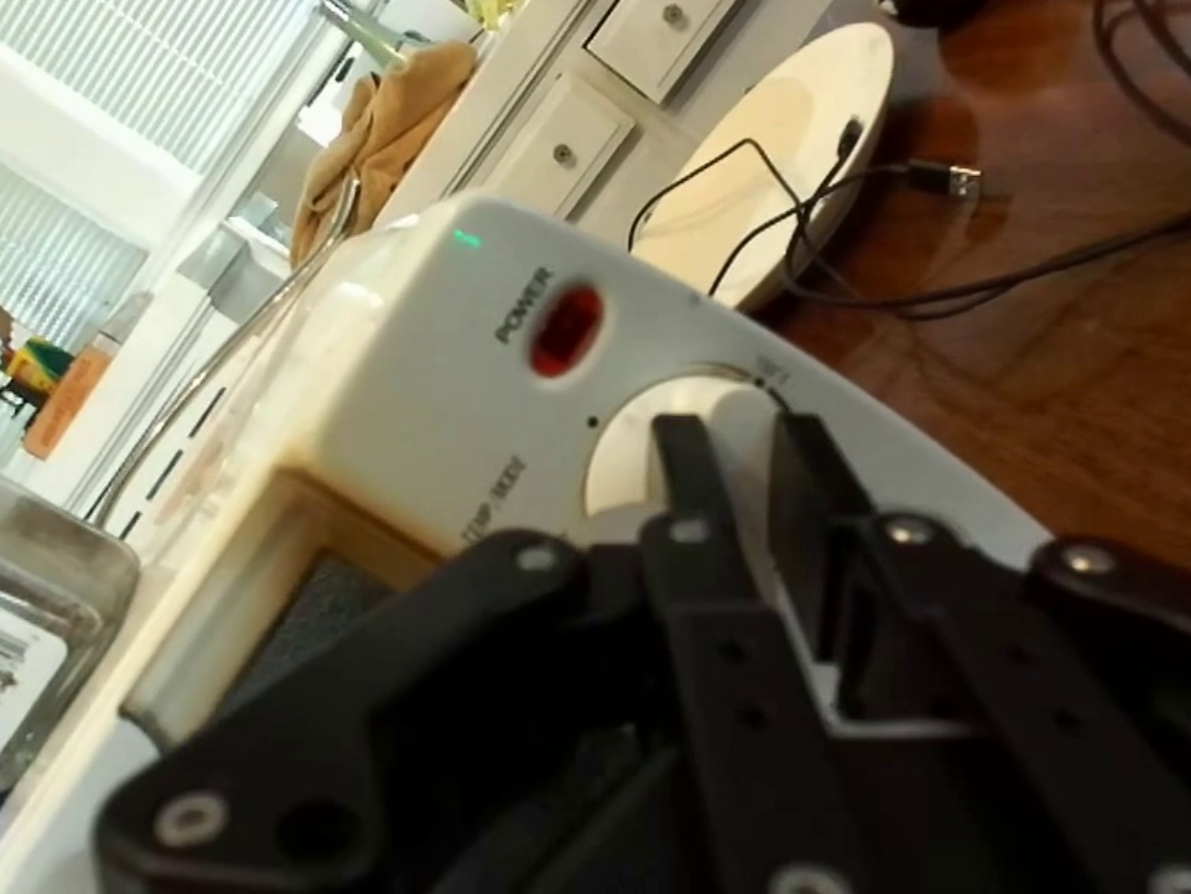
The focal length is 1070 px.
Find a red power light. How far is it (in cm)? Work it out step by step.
Pixel: (567, 330)
Edge pixels: (536, 373), (597, 290)
Size in the image = √((597 - 536)² + (373 - 290)²) = 103 px
Real size ≈ 1.8 cm
Depth = focal length × real size / size in the image = 1070 × 1.8 / 103 = 18.7 cm
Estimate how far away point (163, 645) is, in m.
0.14
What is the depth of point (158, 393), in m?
1.69
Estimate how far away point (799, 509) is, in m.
0.15
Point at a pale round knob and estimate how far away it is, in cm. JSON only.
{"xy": [624, 460], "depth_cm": 17.0}
